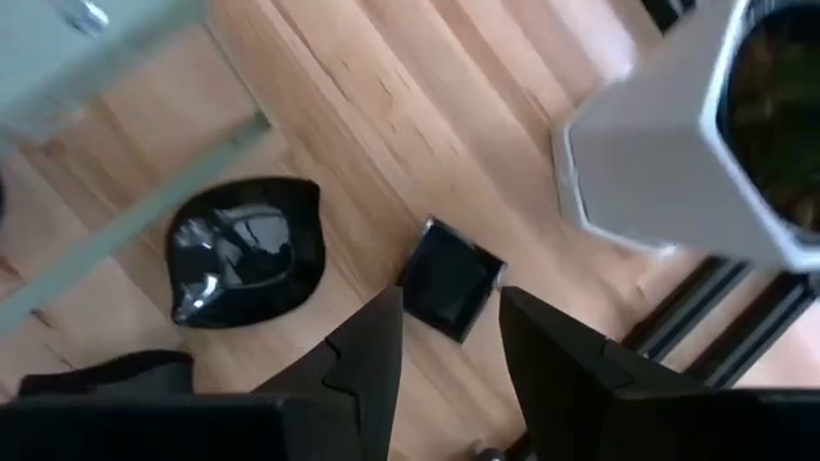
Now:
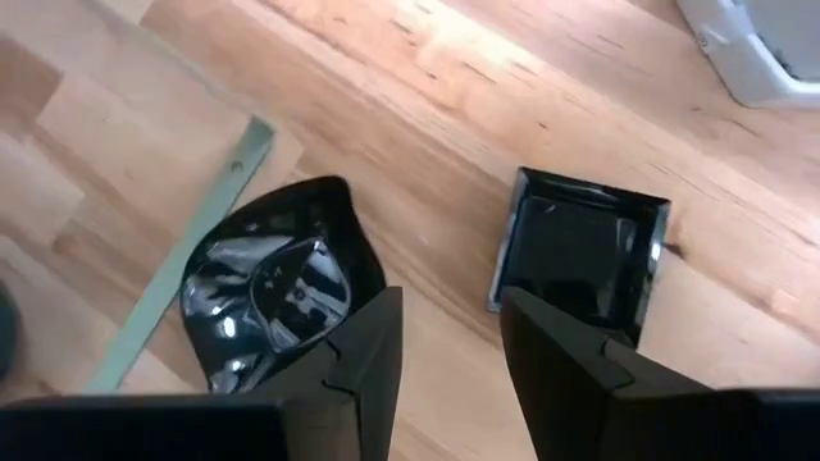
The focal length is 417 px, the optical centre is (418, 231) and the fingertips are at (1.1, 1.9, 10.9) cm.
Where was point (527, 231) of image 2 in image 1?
[422, 255]
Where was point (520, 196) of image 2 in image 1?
[425, 232]
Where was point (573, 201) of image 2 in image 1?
[454, 246]
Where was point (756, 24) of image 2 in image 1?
[580, 183]
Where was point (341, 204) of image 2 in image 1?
[309, 201]
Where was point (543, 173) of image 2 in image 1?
[442, 223]
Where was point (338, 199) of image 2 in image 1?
[311, 198]
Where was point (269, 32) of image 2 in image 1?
[286, 46]
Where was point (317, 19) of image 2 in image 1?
[326, 57]
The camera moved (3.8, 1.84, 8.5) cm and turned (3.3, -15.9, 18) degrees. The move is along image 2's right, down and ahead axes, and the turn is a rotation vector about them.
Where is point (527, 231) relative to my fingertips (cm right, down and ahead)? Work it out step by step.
Same point in image 1: (422, 255)
Lens distortion: small
Without the rotation = (422, 255) rotated by (-3.3, 15.9, -18) degrees = (551, 259)
Shift in y = 259 - 231 = 28 px
Pixels from centre = 259 - 231 = 28 px
Depth = (focal length × move down - pixels from centre × move ahead) / shift = (417 × 1.84 - 28 × 8.5) / 28 = (767.28 - 238) / 28 = 529.28 / 28 = 18.9 cm
Right of the camera = (x - centre x) × depth / focal length = (527 - 418) × 18.9 / 417 = 4.9 cm
Down from the camera = (y - centre y) × depth / focal length = (231 - 231) × 18.9 / 417 = 0.0 cm
Offset = (right, down, depth) - fingertips = (4.9, 0.0, 18.9) - (1.1, 1.9, 10.9) = (3.8, -1.9, 8.0) cm
Between the fingers? no
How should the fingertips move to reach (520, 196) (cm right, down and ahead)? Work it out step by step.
Same point in image 1: (425, 232)
Lens distortion: small
Without the rotation = (425, 232) rotated by (-3.3, 15.9, -18) degrees = (546, 235)
Shift in y = 235 - 196 = 39 px
Pixels from centre = 235 - 231 = 4 px
Depth = (focal length × move down - pixels from centre × move ahead) / shift = (417 × 1.84 - 4 × 8.5) / 39 = (767.28 - 34) / 39 = 733.28 / 39 = 18.8 cm
Right of the camera = (x - centre x) × depth / focal length = (520 - 418) × 18.8 / 417 = 4.6 cm
Down from the camera = (y - centre y) × depth / focal length = (196 - 231) × 18.8 / 417 = -1.6 cm
Offset = (right, down, depth) - fingertips = (4.6, -1.6, 18.8) - (1.1, 1.9, 10.9) = (3.5, -3.5, 7.9) cm
Between the fingers? no
